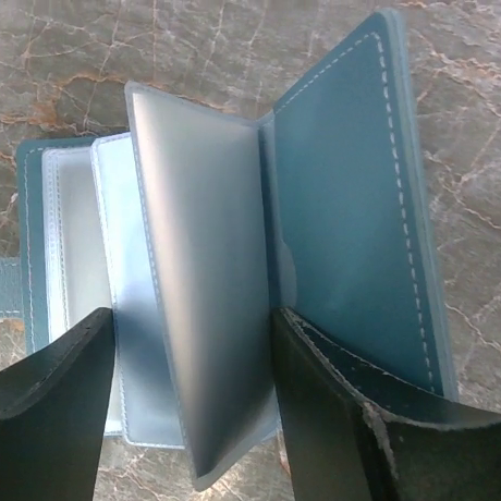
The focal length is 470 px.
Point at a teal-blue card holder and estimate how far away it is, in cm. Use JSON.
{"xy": [347, 196], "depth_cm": 11.2}
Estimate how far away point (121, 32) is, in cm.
16.9
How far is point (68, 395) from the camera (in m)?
0.09
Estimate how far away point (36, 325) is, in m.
0.16
